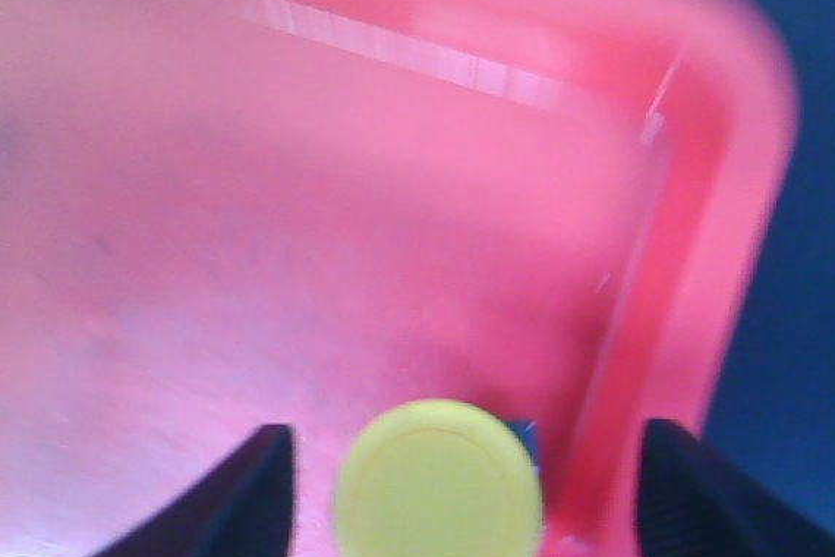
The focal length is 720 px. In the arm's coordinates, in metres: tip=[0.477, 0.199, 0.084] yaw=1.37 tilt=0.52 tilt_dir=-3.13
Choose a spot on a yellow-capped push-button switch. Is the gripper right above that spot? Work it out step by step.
Yellow-capped push-button switch: pixel (440, 497)
Spot straight below the gripper: (474, 465)
Offset right in the image: about -0.007 m
Offset up in the image: about -0.006 m
Image right, in the arm's axes = (cos(yaw), sin(yaw)) = (cos(1.37), sin(1.37)) = (0.199, 0.980)
Image up, in the arm's axes = (-sin(yaw), cos(yaw)) = (-0.980, 0.199)
Move = offset right * image right + offset up * image up = -0.007 * (0.199, 0.980) + (-0.006) * (-0.980, 0.199) = (0.004, -0.008) m
Goal = tip + move = (0.477, 0.199) + (0.004, -0.008) = (0.481, 0.191) m
Distance to move = sqrt(0.004^2 + (-0.008)^2) = 0.009 m
Lined up (within 0.02 m)? 0.009 < 0.02, so yes
